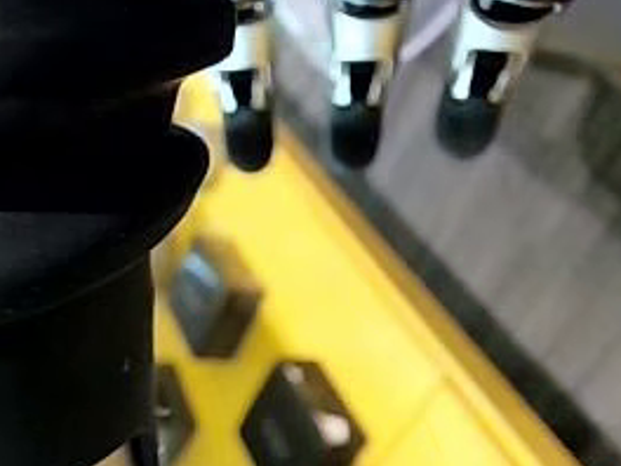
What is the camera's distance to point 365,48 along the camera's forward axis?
0.16 m

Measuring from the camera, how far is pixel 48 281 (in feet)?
0.21

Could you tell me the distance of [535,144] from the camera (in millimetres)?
734

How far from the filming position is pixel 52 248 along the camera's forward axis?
0.06 meters

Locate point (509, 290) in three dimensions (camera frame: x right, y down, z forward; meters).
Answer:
(0.200, 0.060, 0.734)

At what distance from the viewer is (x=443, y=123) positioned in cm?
17.3

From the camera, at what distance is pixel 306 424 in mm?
626

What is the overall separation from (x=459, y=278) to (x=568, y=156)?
0.17m

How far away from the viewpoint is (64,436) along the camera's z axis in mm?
77

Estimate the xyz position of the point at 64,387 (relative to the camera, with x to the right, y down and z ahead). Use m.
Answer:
(-0.027, 0.017, 0.074)

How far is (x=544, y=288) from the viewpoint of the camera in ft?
2.32

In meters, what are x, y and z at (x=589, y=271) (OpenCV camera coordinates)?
(0.257, 0.037, 0.678)

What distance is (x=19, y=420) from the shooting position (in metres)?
0.07
